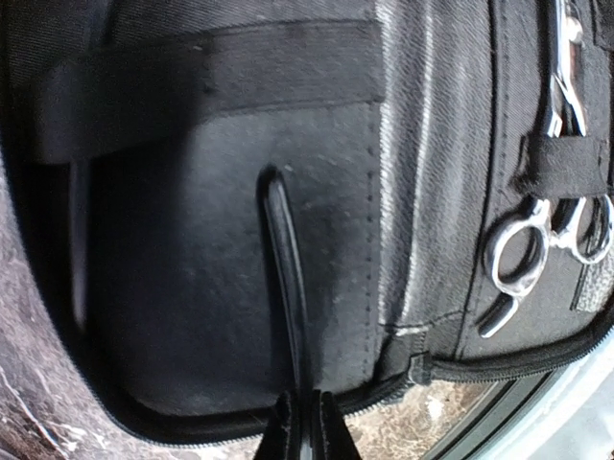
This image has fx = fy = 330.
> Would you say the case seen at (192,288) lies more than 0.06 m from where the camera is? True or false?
True
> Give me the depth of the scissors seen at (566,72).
6.0 cm
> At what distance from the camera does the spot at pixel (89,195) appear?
6.5 cm
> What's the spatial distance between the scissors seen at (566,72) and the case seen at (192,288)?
11.6 cm
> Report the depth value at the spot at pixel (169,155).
6.5 cm
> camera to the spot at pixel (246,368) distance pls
9.3 cm
